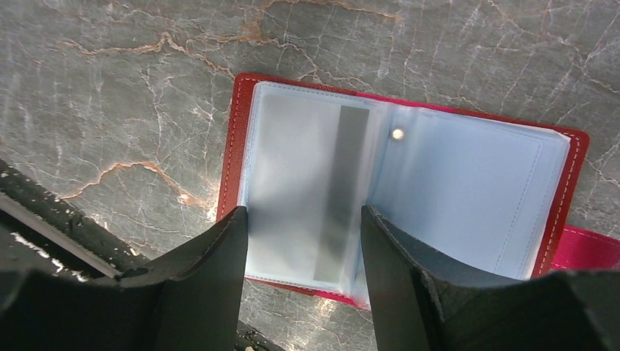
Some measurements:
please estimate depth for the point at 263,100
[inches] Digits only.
5.9
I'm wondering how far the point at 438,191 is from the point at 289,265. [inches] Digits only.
3.2
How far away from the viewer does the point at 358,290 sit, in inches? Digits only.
6.3
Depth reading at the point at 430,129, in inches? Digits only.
5.6
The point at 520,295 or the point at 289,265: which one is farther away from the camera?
point at 289,265
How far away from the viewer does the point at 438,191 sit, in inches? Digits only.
5.7
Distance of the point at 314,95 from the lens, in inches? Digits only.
5.8
